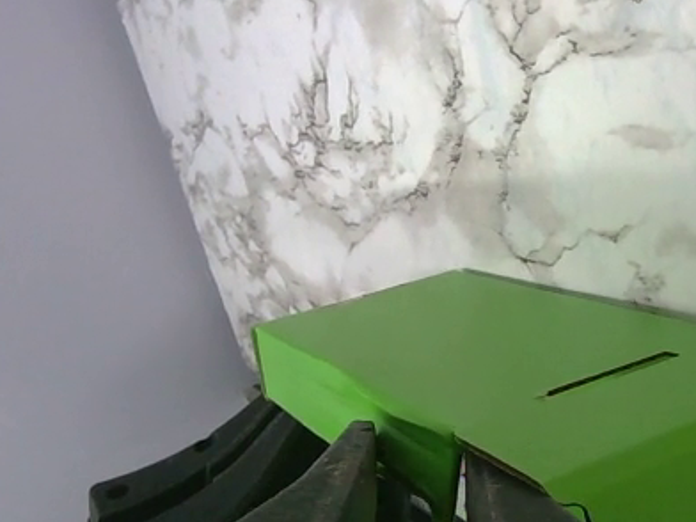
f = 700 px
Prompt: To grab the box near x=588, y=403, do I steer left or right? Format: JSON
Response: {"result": "right"}

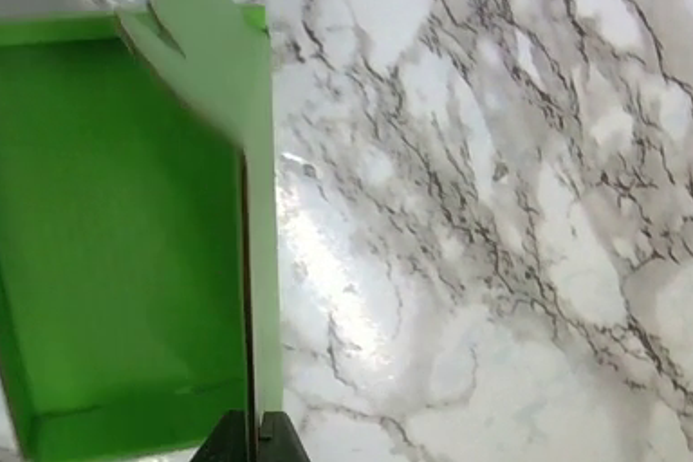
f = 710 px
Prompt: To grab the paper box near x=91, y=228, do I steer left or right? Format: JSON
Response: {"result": "left"}

